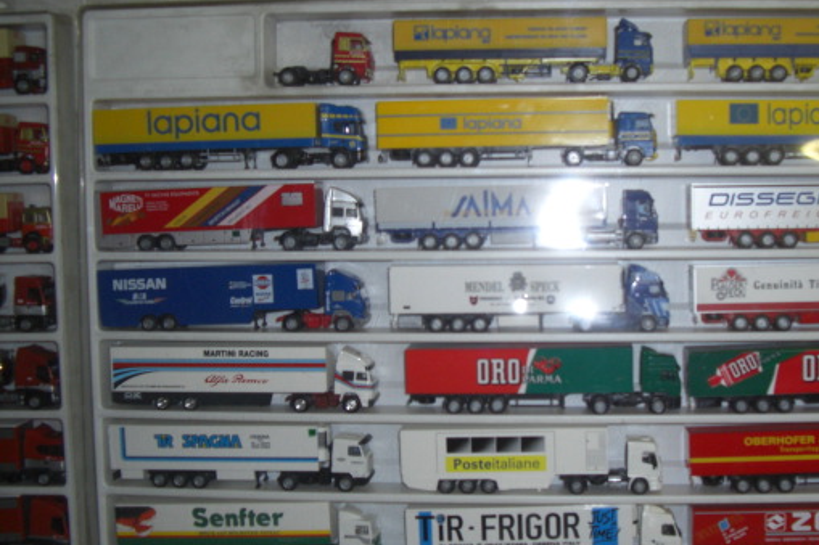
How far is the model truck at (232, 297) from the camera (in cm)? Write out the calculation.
Opposite edges: (97, 296), (369, 297)
Physical span ≈ 19.2 cm
Span in the image = sqrt((369 - 97)^2 + (297 - 296)^2) = 272 px
Focal length ≈ 1100 px
Distance = focal length * physical span / span in the image = 1100 * 19.2 / 272 = 77.6 cm
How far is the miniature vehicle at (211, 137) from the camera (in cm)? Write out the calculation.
Opposite edges: (93, 137), (366, 134)
Physical span ≈ 19.1 cm
Span in the image = sqrt((366 - 93)^2 + (137 - 134)^2) = 273 px
Distance = focal length * physical span / span in the image = 1100 * 19.1 / 273 = 77.0 cm
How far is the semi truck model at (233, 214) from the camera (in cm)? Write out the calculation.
Opposite edges: (99, 219), (366, 215)
Physical span ≈ 18.7 cm
Span in the image = sqrt((366 - 99)^2 + (219 - 215)^2) = 267 px
Distance = focal length * physical span / span in the image = 1100 * 18.7 / 267 = 77.0 cm
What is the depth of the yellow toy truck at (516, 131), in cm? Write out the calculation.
Opposite edges: (376, 133), (656, 130)
Physical span ≈ 19.5 cm
Span in the image = sqrt((656 - 376)^2 + (133 - 130)^2) = 280 px
Distance = focal length * physical span / span in the image = 1100 * 19.5 / 280 = 76.6 cm
